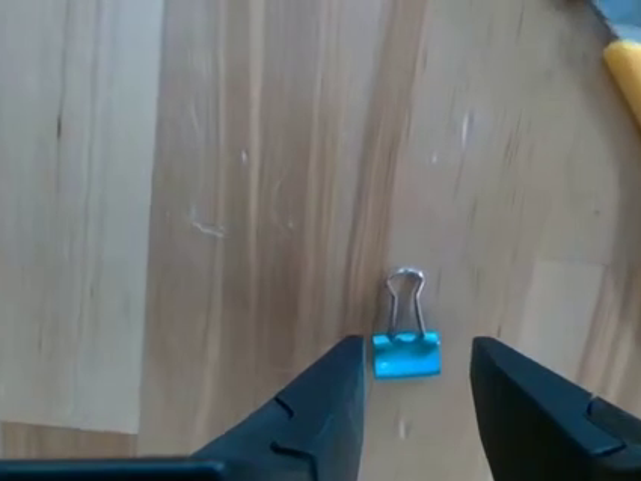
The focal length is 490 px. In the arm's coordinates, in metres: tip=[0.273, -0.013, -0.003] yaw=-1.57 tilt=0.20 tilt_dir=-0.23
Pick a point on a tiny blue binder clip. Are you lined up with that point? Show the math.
Tiny blue binder clip: pixel (404, 352)
Going straight down, the gripper lands at: (426, 353)
Gap right in the image ≈ -0.004 m
Gap up in the image ≈ 0.000 m
Image right, in the arm's axes = (cos(yaw), sin(yaw)) = (cos(-1.57), sin(-1.57)) = (0.001, -1.000)
Image up, in the arm's axes = (-sin(yaw), cos(yaw)) = (1.000, 0.001)
Move = gap right × image right + gap up × image up = -0.004 × (0.001, -1.000) + 0.000 × (1.000, 0.001) = (0.000, 0.004) m
Goal = tip + move = (0.273, -0.013) + (0.000, 0.004) = (0.273, -0.009) m
Distance to move = √(0.000² + 0.004²) = 0.004 m
Lined up (within 0.02 m)? 0.004 < 0.02, so yes
